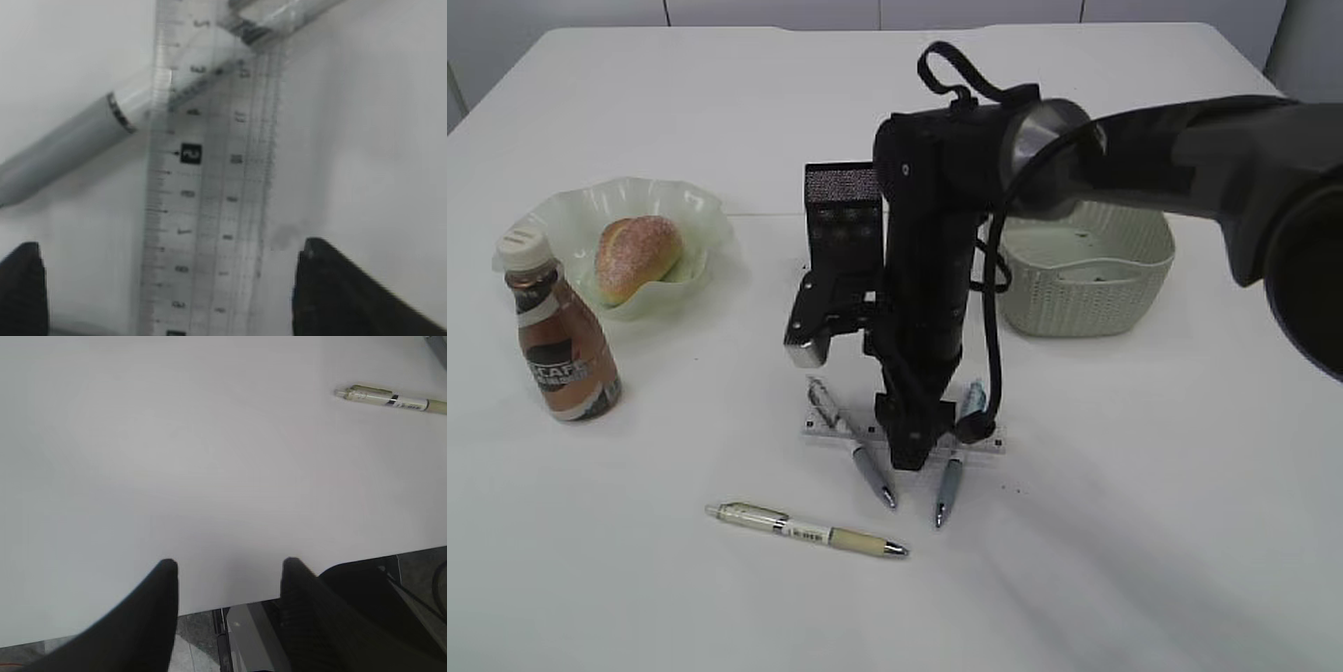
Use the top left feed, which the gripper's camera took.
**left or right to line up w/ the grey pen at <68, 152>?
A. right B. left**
B

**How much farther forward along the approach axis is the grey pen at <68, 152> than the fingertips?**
0.6 inches

